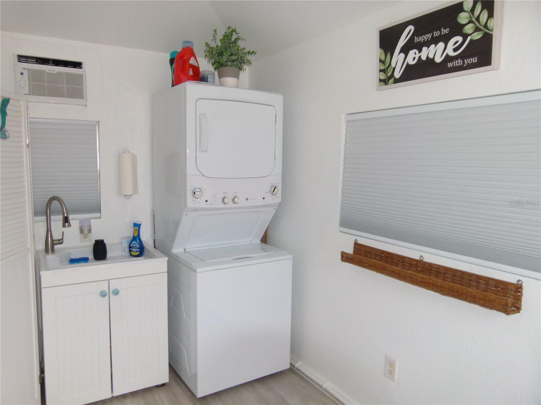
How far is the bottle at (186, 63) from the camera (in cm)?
246.0
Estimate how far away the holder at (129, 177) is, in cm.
271.6
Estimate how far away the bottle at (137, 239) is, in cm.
250.4
